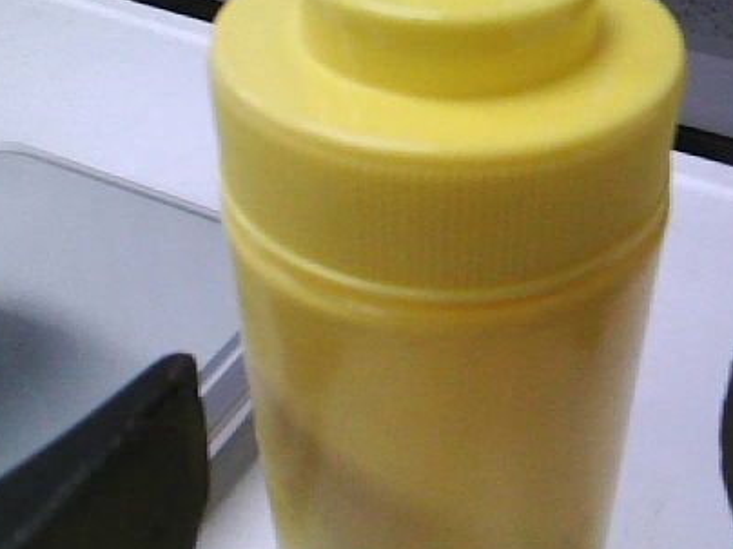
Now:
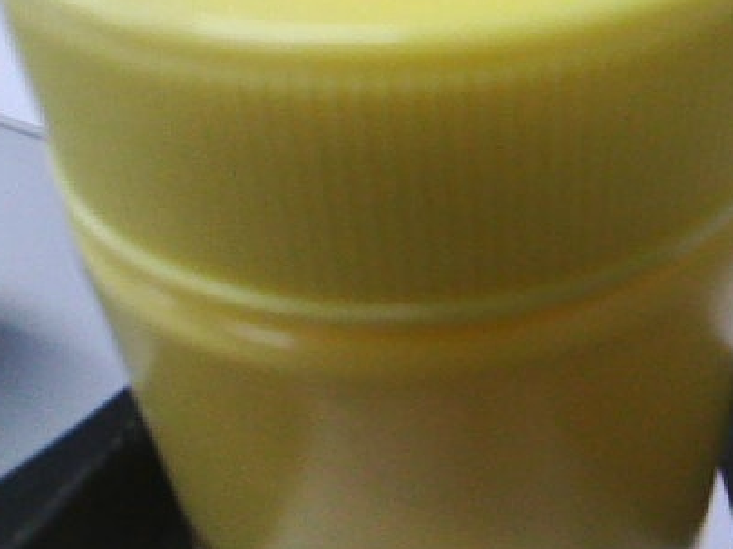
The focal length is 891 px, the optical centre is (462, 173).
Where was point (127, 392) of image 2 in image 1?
on the gripper
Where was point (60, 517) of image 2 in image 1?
on the gripper
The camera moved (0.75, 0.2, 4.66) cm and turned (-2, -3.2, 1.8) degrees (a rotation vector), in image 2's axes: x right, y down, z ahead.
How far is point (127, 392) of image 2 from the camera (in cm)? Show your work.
In image 1: it moves with the camera, so can't triangulate
Estimated depth ≈ 9.9 cm
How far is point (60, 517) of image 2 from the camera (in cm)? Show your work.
In image 1: it moves with the camera, so can't triangulate
Estimated depth ≈ 7.7 cm
